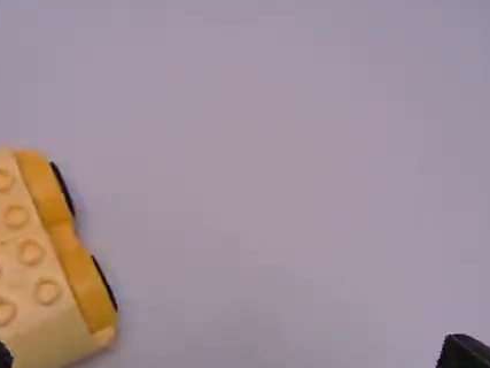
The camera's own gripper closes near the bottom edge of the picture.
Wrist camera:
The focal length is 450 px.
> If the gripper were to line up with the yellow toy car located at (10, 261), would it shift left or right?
left
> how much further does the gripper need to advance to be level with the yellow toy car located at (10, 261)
about 2.7 in
